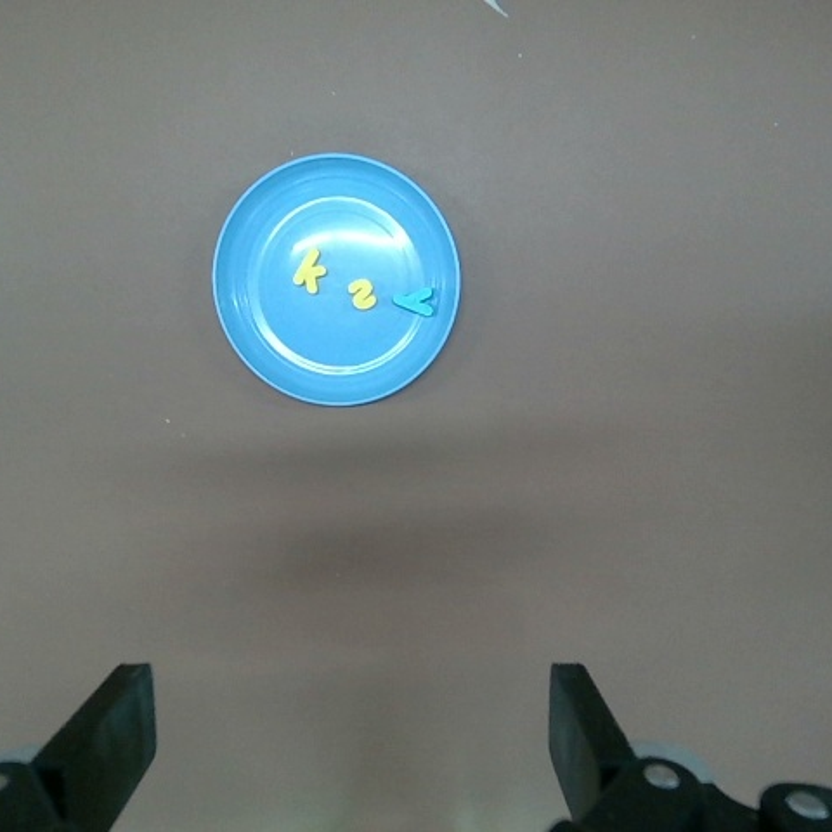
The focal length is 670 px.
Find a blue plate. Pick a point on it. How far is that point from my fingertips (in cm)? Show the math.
Where the fingertips would meet: at (355, 677), depth ≈ 16.4 cm
Blue plate: at (335, 255), depth ≈ 55.2 cm
Forward = object depth - fingertip depth = 55.2 - 16.4 = 38.8 cm
Right of the fingertips ≈ -4.0 cm
Down from the fingertips ≈ -20.0 cm
Straight-line distance = √(forward² + right² + down²) = √(38.8² + (-4.0)² + (-20.0)²) = 43.8 cm
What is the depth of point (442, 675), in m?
0.628
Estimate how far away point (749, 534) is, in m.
0.605
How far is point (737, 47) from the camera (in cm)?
52.9
